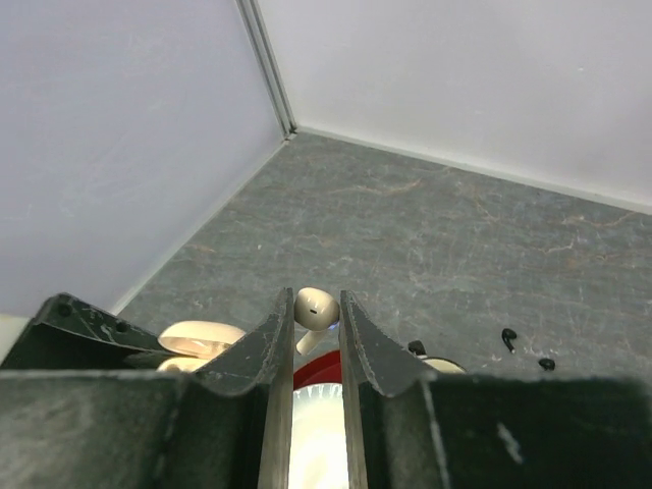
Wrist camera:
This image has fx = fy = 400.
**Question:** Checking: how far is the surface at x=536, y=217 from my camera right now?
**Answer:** Roughly 64.9cm.

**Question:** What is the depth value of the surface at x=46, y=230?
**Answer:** Roughly 64.7cm.

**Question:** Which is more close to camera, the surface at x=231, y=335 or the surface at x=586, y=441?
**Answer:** The surface at x=586, y=441.

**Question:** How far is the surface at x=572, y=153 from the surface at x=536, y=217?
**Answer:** Roughly 12.0cm.

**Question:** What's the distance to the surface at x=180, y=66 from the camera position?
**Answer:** Roughly 73.8cm.

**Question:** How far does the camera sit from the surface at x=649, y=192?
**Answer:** Roughly 61.5cm.

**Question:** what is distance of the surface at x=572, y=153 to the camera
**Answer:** Roughly 64.6cm.

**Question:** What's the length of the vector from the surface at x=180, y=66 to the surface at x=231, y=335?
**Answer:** Roughly 68.2cm.

